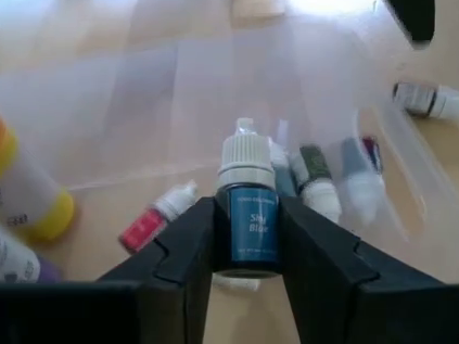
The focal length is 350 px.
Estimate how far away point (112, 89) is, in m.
0.27
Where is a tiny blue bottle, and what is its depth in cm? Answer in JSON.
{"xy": [245, 196], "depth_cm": 9.7}
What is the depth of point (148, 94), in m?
0.26
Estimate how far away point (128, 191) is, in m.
0.21
